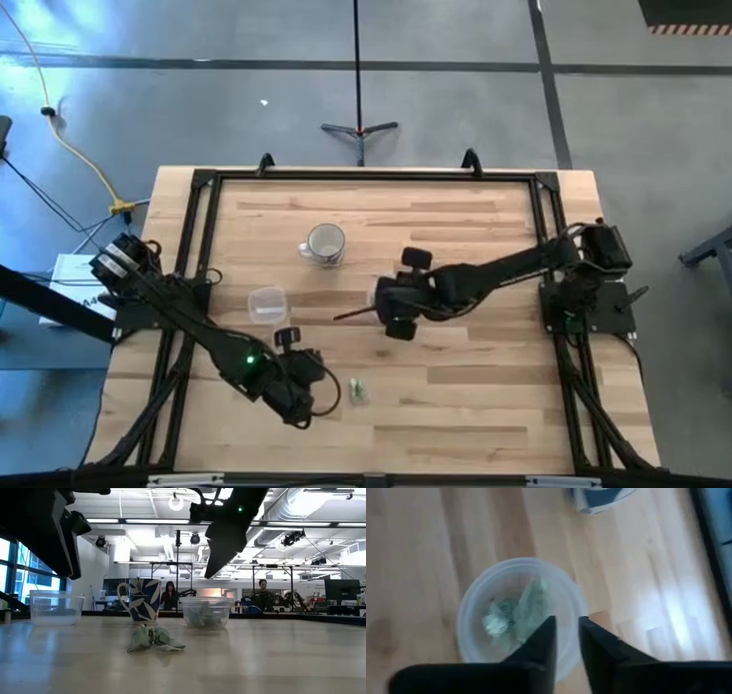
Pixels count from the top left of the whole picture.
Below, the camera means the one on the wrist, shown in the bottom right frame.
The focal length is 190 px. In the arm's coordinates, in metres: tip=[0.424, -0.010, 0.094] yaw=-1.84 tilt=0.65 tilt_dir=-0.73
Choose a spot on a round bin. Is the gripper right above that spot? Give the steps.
Round bin: at (475, 602)
Going straight down, the gripper lands at: (530, 626)
Gap right in the picture ~ -0.055 m
Gap up in the picture ~ 0.016 m
Picture right, in the arm's axes = (cos(yaw), sin(yaw)) = (cos(-1.84), sin(-1.84)) = (-0.266, -0.964)
Picture up, in the arm's axes = (-sin(yaw), cos(yaw)) = (0.964, -0.266)
Move = gap right * picture right + gap up * picture up = -0.055 * (-0.266, -0.964) + 0.016 * (0.964, -0.266) = (0.030, 0.049) m
Target = tip + move = (0.424, -0.010) + (0.030, 0.049) = (0.454, 0.039) m
Distance to move = sqrt(0.030**2 + 0.049**2) = 0.057 m
Lined up (within 0.02 m)? 0.057 >= 0.02, so no
